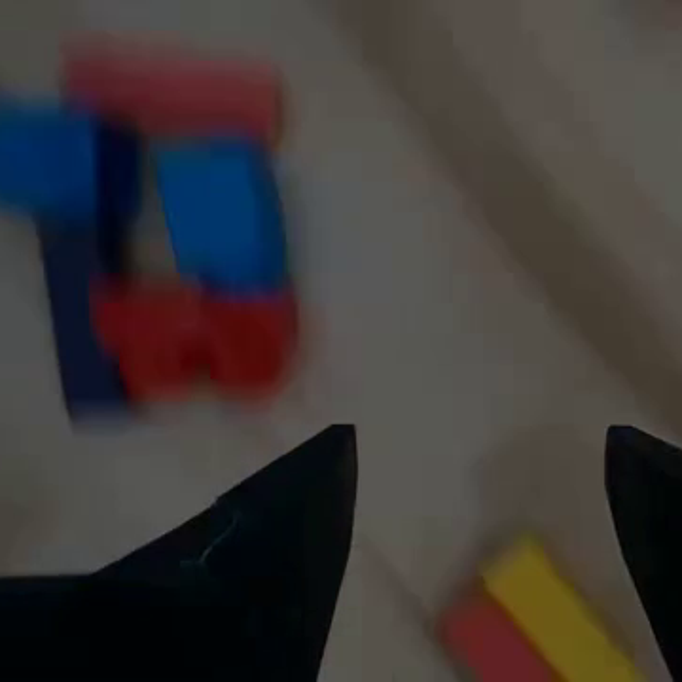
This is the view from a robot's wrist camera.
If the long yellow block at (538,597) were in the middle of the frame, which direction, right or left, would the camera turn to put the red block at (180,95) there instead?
Left
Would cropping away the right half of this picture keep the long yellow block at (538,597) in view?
No
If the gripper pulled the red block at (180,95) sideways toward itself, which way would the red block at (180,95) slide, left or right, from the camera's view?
Right
